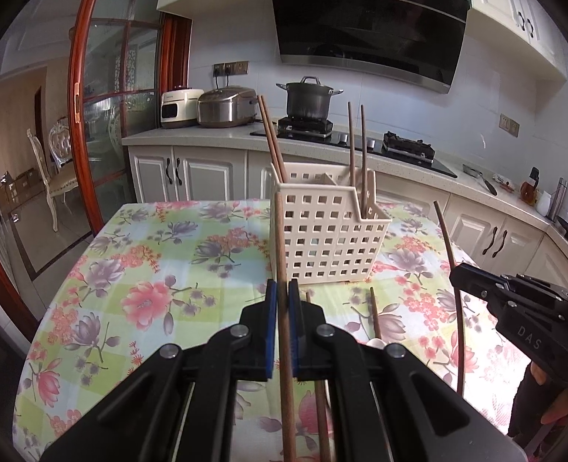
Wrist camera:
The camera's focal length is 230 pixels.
Estimate the camera's range to the spot at (x=228, y=93). Use inches. Just the number.
Answer: 36.4
Based on this photo, what's the distance between the spot at (x=176, y=374) and the spot at (x=173, y=188), in inches? Just the number.
Answer: 43.4
Locate the flowered tablecloth with one point. If something is missing from the image, reply unknown.
Answer: (x=154, y=265)
Point to the white perforated utensil basket. If something is missing from the image, reply unknown.
Answer: (x=320, y=242)
What's the depth to the pot seen at (x=308, y=97), in inches? Just the number. If something is missing from the image, reply unknown.
Answer: 32.3
